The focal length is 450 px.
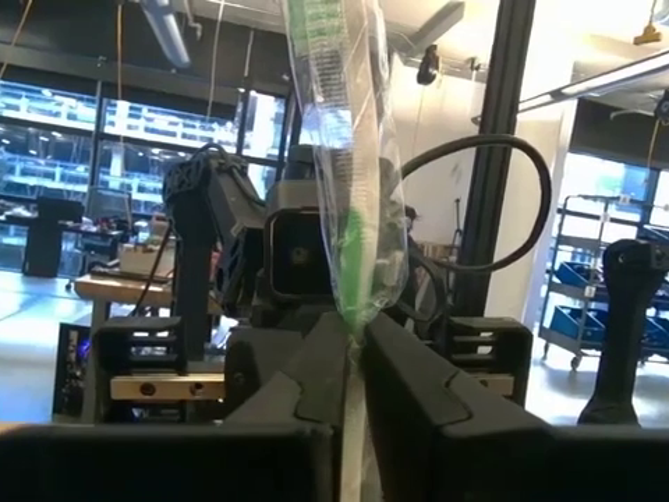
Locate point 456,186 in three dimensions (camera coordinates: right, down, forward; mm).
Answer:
(1211, -646, 4564)

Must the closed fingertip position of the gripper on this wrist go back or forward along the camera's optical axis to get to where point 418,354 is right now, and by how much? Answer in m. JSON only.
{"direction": "back", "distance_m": 0.028}

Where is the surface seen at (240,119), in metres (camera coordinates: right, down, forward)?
(-0.873, -1.216, 4.150)

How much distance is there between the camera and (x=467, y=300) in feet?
2.023

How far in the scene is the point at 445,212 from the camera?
457.3cm

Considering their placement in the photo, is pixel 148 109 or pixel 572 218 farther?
pixel 572 218

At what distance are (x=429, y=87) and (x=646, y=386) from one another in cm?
337.7

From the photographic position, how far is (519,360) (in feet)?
0.651

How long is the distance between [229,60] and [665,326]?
509.2cm

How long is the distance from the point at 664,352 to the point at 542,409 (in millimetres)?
2218

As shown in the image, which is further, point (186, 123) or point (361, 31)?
point (186, 123)

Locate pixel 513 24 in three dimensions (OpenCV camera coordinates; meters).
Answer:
(0.227, -0.288, 0.581)

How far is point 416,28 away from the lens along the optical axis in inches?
160.94

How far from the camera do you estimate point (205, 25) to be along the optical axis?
405.8cm

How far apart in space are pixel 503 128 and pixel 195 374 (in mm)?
531

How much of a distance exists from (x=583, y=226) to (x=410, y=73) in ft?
7.708

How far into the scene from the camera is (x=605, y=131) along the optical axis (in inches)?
186.93

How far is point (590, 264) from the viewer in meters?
4.572

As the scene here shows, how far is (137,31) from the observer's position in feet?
12.978

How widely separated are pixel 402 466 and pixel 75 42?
481.6 cm

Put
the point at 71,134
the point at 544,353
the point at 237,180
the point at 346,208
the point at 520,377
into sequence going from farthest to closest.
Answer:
1. the point at 544,353
2. the point at 71,134
3. the point at 237,180
4. the point at 520,377
5. the point at 346,208

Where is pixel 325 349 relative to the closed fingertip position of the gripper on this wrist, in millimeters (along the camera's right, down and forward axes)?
(-8, -2, -27)

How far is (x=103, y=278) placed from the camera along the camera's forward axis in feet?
5.993

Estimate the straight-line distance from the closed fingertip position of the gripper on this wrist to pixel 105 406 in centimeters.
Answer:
12.7

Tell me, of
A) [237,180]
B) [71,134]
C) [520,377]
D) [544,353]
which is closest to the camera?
[520,377]

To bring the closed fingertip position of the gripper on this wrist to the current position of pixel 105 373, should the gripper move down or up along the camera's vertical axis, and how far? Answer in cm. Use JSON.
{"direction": "down", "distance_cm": 3.0}

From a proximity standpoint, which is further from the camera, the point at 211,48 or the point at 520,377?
the point at 211,48
